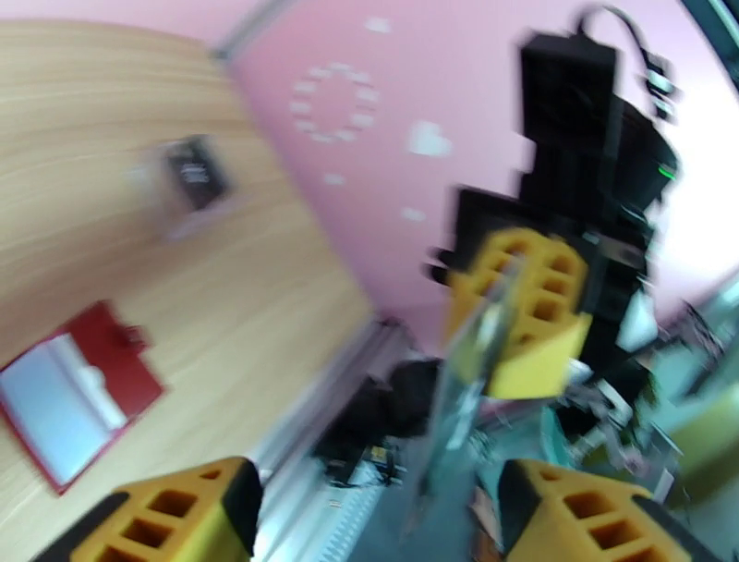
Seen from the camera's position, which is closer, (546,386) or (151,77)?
(546,386)

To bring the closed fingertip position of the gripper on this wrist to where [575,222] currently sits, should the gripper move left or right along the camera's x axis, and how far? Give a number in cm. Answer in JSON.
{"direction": "right", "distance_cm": 8.7}

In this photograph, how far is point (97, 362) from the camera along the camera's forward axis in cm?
25.8

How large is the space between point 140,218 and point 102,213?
0.051m

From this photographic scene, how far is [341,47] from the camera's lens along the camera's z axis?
66.6 centimetres

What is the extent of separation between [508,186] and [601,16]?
422mm

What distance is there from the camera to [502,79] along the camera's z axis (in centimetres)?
59.6

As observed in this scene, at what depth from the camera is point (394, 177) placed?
2.354 feet

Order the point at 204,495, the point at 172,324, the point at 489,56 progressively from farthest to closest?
the point at 489,56 > the point at 172,324 > the point at 204,495

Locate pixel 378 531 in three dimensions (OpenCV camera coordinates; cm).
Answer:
(0.7, 31.4, 43.1)

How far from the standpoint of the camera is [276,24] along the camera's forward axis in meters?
0.683

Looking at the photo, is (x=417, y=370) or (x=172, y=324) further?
(x=417, y=370)

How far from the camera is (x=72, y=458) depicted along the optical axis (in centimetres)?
19.7

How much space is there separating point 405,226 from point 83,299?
1.906ft

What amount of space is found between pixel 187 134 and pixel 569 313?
572 mm

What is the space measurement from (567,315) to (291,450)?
14.46 inches

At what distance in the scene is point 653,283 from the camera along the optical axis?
60.4 centimetres

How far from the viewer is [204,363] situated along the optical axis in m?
0.367

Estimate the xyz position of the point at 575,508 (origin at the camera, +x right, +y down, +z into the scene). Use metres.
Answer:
(0.048, 0.052, 0.070)

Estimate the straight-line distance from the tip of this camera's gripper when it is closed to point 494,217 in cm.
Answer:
11.4

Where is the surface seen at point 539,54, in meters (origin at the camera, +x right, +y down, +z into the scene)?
(0.060, -0.085, 0.111)

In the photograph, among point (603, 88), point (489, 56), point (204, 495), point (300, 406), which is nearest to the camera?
point (204, 495)

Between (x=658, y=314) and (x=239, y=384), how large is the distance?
75.3cm

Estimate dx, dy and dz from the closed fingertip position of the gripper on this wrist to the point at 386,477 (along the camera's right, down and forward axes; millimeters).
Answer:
(17, 212, 402)

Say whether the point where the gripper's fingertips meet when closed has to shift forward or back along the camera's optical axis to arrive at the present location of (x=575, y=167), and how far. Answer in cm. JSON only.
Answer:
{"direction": "forward", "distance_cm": 6.2}

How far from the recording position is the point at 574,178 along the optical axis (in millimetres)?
156

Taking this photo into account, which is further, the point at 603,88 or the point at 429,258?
the point at 429,258
